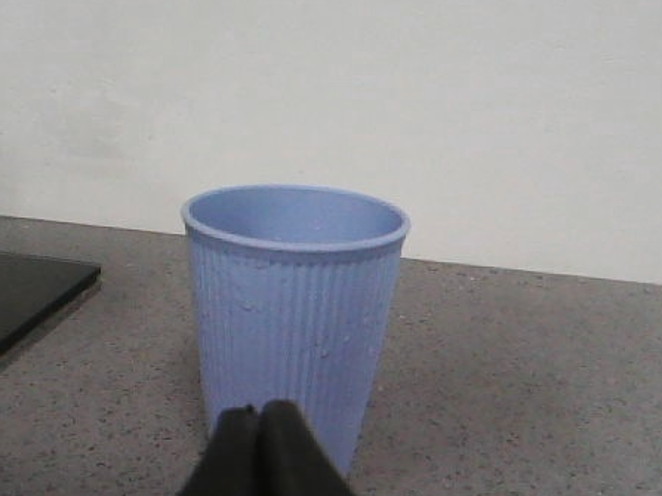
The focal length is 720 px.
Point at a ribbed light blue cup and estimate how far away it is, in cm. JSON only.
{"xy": [295, 262], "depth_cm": 22.7}
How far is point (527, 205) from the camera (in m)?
0.517
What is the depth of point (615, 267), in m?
0.519
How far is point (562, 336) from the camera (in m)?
0.431
